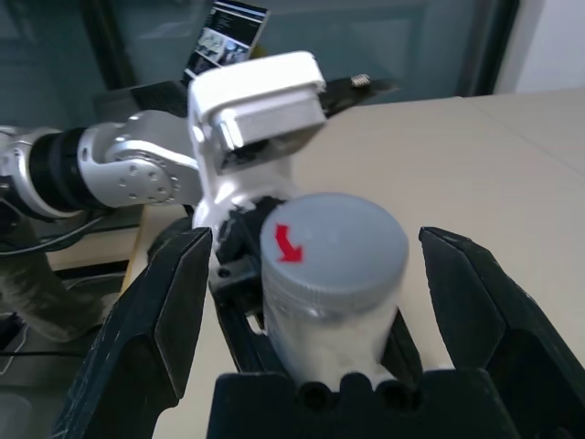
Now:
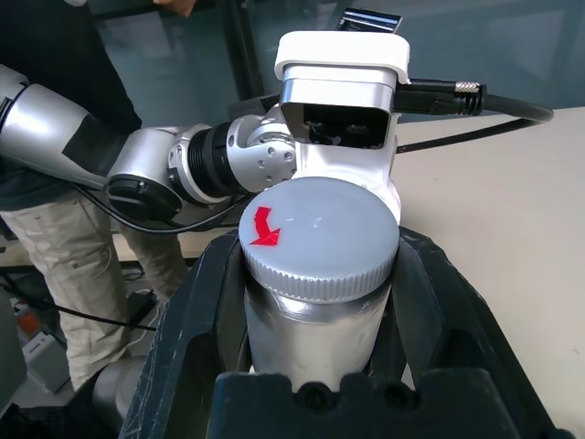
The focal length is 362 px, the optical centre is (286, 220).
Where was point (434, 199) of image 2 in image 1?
[308, 192]
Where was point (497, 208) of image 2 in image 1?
[362, 197]
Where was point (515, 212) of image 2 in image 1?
[377, 200]
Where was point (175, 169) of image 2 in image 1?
[10, 177]
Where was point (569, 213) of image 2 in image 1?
[417, 199]
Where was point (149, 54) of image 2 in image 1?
out of view
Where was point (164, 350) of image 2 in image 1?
on the gripper
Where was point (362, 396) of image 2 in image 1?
on the gripper
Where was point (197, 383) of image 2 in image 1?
on the gripper
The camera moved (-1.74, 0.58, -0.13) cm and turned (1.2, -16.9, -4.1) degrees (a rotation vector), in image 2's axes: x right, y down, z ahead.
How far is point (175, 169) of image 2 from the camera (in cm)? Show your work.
In image 1: (10, 177)
Lens distortion: small
With the camera's turn undone = (10, 177) rotated by (-1.2, 16.9, 4.1) degrees = (154, 177)
Shift in x = 154 - 175 = -21 px
Pixels from centre = 154 - 286 = -132 px
Depth = (focal length * move right - pixels from centre * move ahead) / shift = (362 * (-1.74) - (-132) * (-0.13)) / (-21) = (-629.88 - 17.16) / (-21) = -647.04 / (-21) = 30.8 cm
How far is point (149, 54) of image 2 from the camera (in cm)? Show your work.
In image 1: out of view, so can't triangulate
Depth by eye ≈ 127.9 cm
